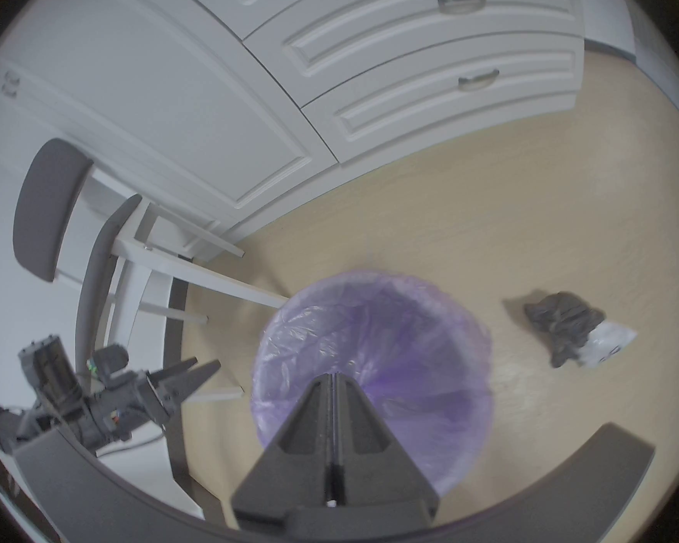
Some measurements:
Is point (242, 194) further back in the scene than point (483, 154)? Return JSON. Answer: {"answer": true}
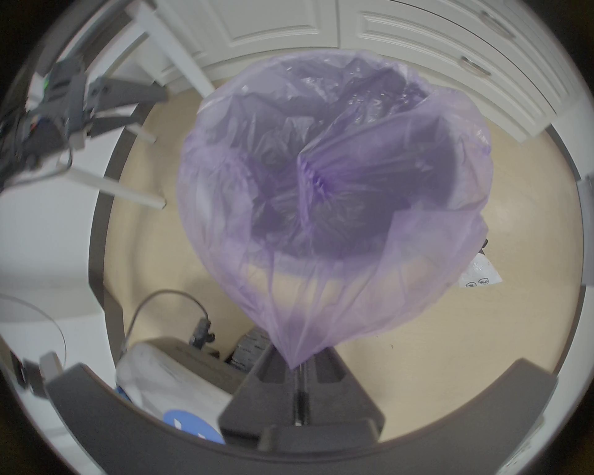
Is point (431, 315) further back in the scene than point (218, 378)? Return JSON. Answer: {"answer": true}
